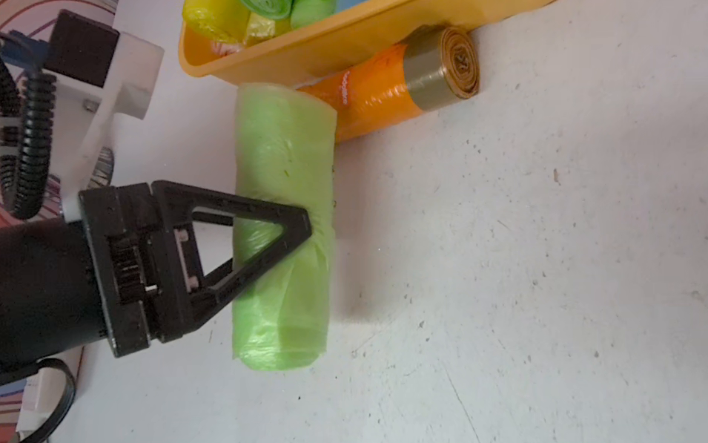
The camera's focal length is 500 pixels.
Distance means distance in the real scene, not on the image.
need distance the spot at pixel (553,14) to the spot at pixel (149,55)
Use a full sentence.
The estimated distance from the spot at pixel (149,55) to the spot at pixel (553,14) is 23 cm.
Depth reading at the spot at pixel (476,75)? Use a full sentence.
The estimated depth of the spot at pixel (476,75) from the camera is 31 cm.
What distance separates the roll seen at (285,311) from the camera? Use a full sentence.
The distance between the lens and the roll seen at (285,311) is 28 cm.
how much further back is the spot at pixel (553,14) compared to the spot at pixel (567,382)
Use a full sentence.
The depth gap between the spot at pixel (567,382) and the farther spot at pixel (553,14) is 5 cm.
